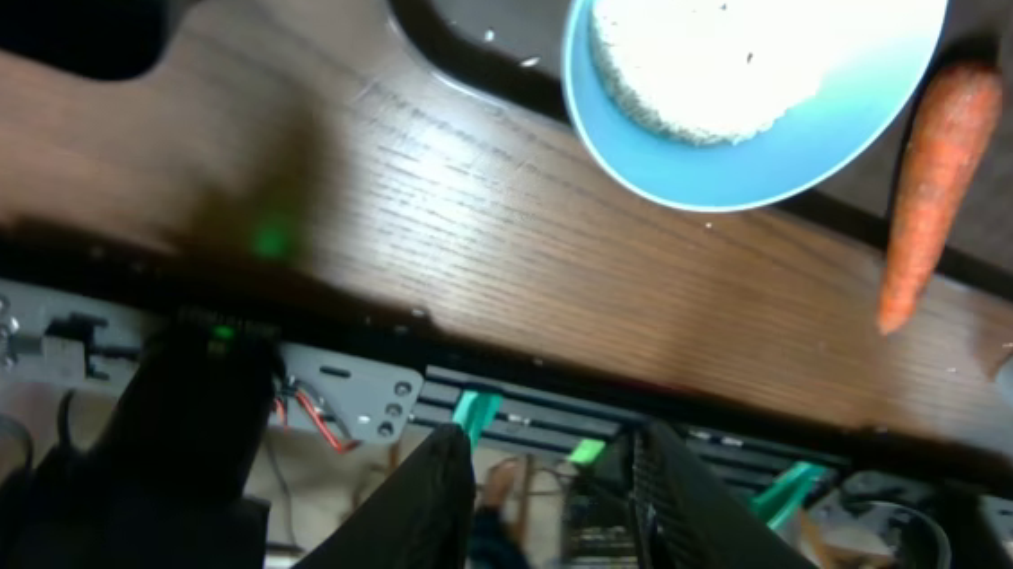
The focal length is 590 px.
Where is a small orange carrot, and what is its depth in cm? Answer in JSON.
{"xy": [960, 110], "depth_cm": 22.5}
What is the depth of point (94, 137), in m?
0.24
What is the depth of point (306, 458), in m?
0.32
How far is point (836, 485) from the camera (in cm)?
41.1
